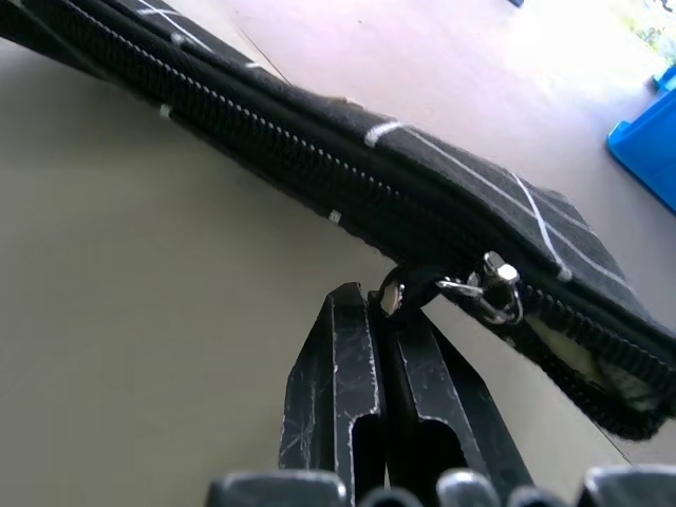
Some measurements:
Estimate the camera's range to pixel (348, 308).
A. 2.1cm B. 1.1cm C. 7.9cm D. 4.1cm
C
Checking: how far is the black pull strap seen at (407, 287) from my camera right now?
A. 3.3cm B. 7.3cm
B
Work out how far the metal zipper slider seen at (492, 277) is from the camera's viewpoint.
A. 1.4cm B. 6.8cm C. 4.0cm D. 2.4cm
B
Camera distance of pixel (283, 164)?
A. 5.7cm B. 16.0cm C. 11.3cm D. 8.0cm
D
Depth to pixel (378, 302), please.
A. 15.4cm B. 8.0cm
B
Need depth of pixel (63, 121) from the camera.
A. 25.4cm B. 13.9cm
B
